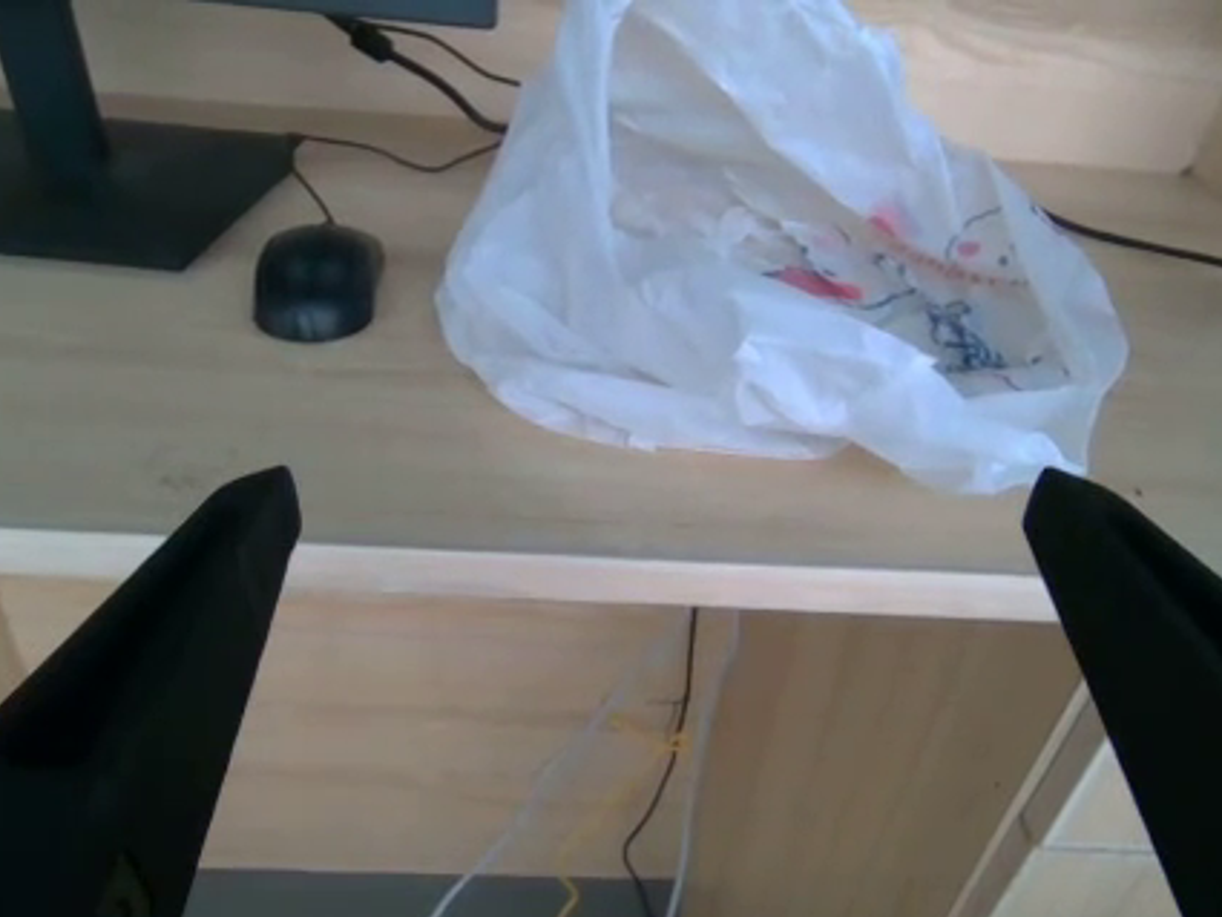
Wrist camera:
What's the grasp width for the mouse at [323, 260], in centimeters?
5.0cm.

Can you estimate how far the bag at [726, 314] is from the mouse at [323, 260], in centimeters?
20.0cm.

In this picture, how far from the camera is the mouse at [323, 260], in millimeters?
404mm.

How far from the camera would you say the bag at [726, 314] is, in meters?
0.291m.

